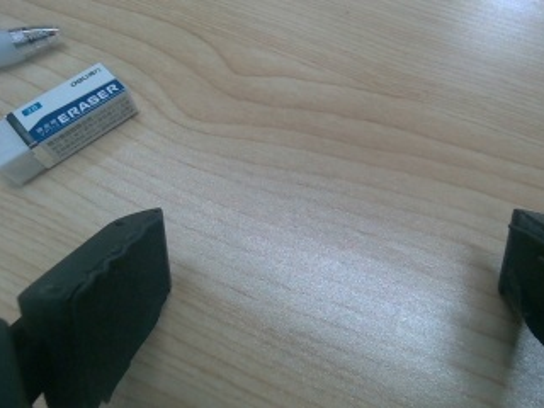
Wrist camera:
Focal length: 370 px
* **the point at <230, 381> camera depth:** 3.6 inches.
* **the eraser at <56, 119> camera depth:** 4.7 inches.
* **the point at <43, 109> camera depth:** 4.7 inches.
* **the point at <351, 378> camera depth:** 3.5 inches.
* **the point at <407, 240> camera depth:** 4.1 inches.
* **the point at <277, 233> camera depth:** 4.2 inches.
